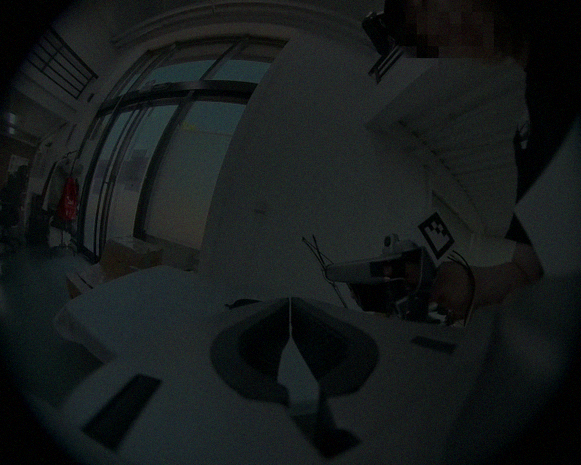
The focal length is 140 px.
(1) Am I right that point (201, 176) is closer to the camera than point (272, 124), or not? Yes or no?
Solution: No.
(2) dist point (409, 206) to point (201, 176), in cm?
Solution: Approximately 229.1 cm.
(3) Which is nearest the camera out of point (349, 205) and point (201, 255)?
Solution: Point (201, 255).
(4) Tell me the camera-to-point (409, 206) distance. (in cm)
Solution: Approximately 125.5 cm.
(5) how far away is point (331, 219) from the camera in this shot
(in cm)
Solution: Approximately 108.5 cm.
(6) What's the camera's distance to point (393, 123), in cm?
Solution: Approximately 116.9 cm.
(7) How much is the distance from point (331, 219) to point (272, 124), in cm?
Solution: Approximately 95.7 cm.
